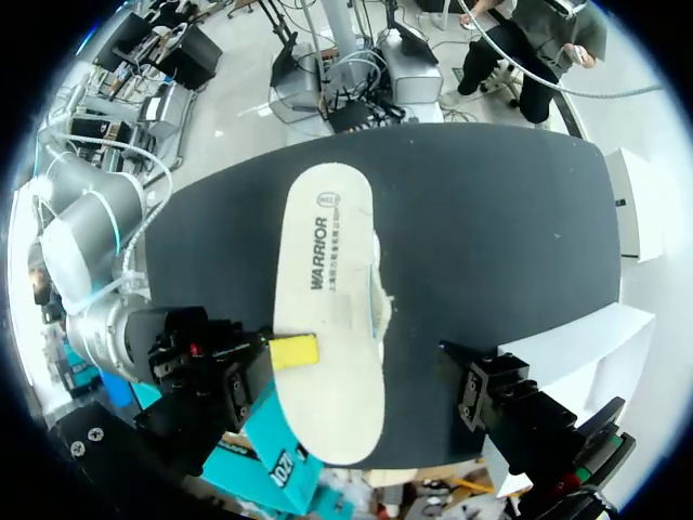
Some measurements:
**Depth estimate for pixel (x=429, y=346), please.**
~33.2 cm

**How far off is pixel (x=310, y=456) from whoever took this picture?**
~34.4 cm

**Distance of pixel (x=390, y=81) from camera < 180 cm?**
Yes

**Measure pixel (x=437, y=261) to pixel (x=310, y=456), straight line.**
~45.1 cm

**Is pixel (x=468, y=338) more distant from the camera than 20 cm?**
Yes

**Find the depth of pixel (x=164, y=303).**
~42.6 cm

